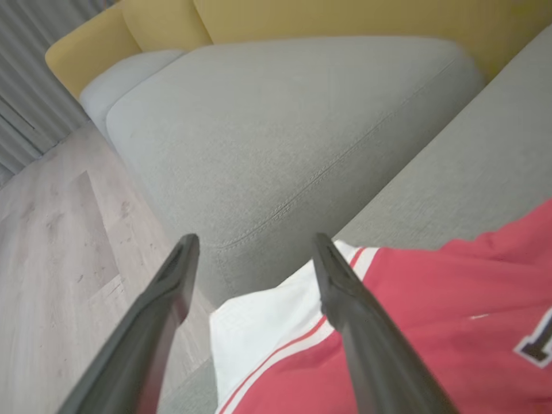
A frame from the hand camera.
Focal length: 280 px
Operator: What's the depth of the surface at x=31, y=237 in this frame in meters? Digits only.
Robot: 1.387
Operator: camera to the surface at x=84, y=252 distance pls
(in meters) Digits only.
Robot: 1.084
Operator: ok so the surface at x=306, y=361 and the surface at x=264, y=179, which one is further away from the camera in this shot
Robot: surface at x=264, y=179
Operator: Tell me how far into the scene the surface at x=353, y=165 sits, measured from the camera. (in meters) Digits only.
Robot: 0.392
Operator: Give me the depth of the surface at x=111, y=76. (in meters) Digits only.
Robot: 1.626
